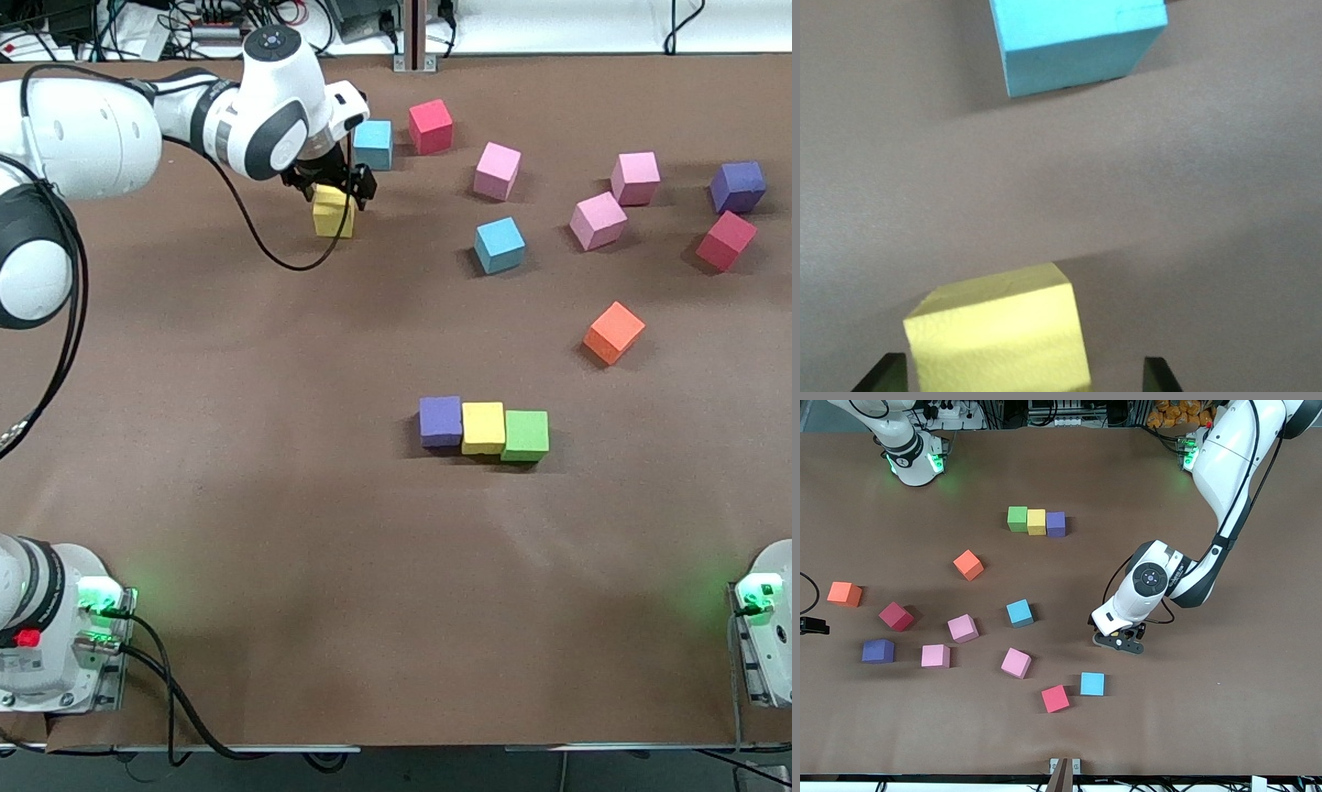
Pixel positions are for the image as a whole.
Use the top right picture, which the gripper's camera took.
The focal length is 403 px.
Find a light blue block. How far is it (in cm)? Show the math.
Pixel: (1074, 30)
Endpoints: (997, 35), (1166, 3)
Span in the image = √((1166 − 997)² + (35 − 3)²) = 172 px
Actual span ≈ 6.3 cm
Distance = focal length × actual span ÷ span in the image = 403 × 6.3 ÷ 172 = 14.8 cm
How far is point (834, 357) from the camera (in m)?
0.199
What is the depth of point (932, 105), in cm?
19.8
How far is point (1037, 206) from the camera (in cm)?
20.4
